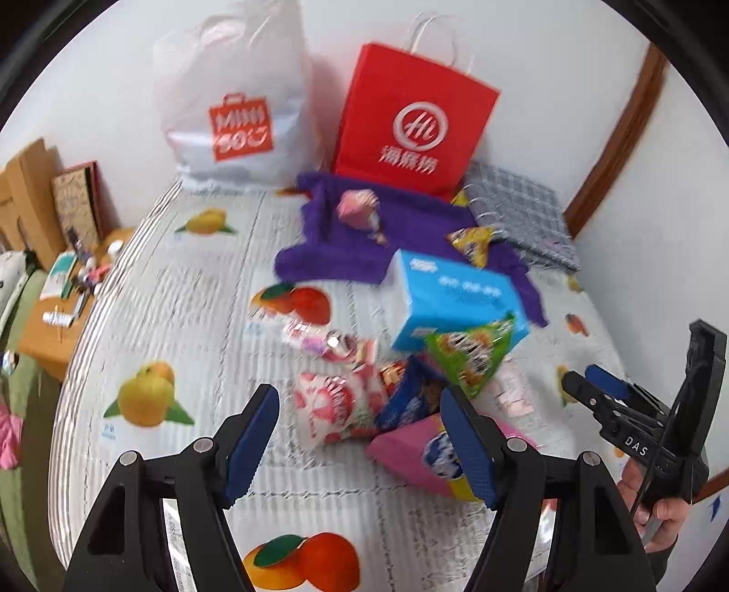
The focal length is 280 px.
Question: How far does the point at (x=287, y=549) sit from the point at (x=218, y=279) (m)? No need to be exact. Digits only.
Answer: 0.26

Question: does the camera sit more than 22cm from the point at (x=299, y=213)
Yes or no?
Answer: Yes.

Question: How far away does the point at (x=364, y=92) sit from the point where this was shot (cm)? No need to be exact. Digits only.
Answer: 31

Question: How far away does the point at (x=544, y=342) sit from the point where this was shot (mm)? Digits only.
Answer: 350

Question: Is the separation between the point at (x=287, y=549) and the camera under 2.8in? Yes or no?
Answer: No.

